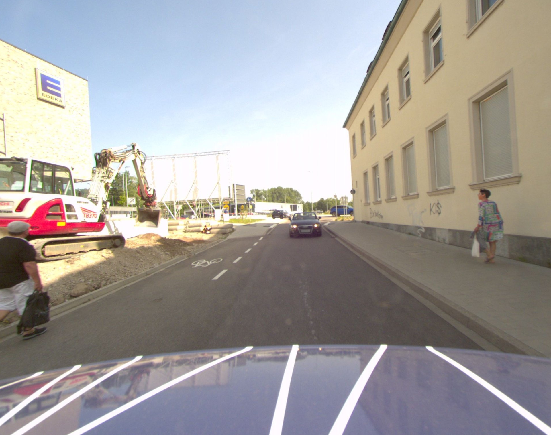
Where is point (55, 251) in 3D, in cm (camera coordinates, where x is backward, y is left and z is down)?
(-686, 531, 81)

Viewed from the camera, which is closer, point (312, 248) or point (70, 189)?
point (70, 189)

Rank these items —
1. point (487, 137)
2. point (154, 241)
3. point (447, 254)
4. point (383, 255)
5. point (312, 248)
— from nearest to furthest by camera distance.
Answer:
point (487, 137), point (447, 254), point (383, 255), point (312, 248), point (154, 241)

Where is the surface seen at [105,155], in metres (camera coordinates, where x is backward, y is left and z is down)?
(-9.25, 5.64, -2.07)

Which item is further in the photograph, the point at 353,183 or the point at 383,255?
the point at 353,183

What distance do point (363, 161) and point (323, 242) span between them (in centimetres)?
857

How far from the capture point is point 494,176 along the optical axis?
19.9 ft

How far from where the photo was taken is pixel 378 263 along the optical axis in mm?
6995

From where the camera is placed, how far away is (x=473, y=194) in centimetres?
657

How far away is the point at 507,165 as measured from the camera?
18.5ft

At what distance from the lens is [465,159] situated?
683cm

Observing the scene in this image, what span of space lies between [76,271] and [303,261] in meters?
5.95

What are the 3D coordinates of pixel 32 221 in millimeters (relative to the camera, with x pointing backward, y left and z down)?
(-6397, 5431, 81)

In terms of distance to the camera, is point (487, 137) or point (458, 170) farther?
point (458, 170)

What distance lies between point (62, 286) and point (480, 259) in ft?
29.1

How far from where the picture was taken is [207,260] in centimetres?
1027

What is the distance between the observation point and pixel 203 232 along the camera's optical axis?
58.2 feet

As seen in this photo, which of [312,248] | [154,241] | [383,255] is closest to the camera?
[383,255]

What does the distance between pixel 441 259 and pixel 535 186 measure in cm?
266

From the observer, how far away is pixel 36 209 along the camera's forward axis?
6.47 metres

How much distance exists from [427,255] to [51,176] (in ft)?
35.3

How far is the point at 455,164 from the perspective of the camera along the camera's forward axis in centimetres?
729

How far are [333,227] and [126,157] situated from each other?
13252 mm
